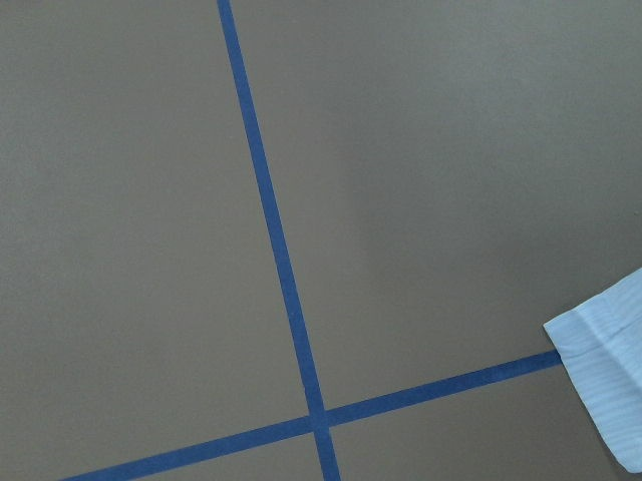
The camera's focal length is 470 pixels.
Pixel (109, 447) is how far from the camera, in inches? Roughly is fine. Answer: 11 inches
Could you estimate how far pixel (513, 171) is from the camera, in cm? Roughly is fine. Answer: 34 centimeters
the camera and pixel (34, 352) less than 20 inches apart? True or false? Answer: true
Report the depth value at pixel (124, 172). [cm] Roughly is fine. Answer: 33 centimeters
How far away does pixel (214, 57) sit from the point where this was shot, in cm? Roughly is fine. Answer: 36 centimeters
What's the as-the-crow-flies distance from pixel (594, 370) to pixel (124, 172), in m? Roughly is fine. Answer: 0.34 meters
